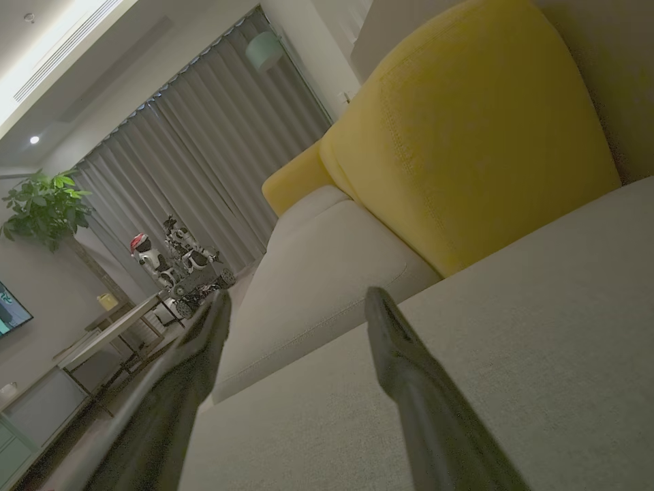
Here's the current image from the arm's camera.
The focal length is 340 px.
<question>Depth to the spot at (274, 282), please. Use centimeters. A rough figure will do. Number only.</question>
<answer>99</answer>
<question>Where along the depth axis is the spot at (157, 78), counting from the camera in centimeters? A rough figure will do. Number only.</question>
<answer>343</answer>
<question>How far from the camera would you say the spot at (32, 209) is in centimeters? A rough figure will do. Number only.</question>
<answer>271</answer>
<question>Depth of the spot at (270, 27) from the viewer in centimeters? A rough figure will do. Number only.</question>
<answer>343</answer>
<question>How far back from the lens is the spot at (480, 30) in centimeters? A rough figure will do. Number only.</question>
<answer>51</answer>
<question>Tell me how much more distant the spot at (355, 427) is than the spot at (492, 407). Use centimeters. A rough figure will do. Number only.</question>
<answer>5</answer>
